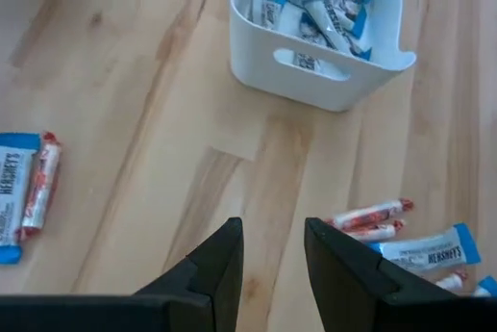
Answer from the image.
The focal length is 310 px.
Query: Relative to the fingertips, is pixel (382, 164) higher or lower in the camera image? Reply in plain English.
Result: Pixel (382, 164) is higher in the camera image.
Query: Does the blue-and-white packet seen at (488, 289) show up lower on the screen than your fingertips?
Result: Yes.
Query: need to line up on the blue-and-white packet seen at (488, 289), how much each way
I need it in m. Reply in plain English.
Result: Depth aside, aligning with the blue-and-white packet seen at (488, 289) needs a move of 0.190 metres to the right and 0.120 metres down.
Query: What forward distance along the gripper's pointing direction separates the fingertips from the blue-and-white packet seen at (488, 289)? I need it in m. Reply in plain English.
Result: Moving straight along its axis, the tool tip reaches the level of the blue-and-white packet seen at (488, 289) after 0.112 metres.
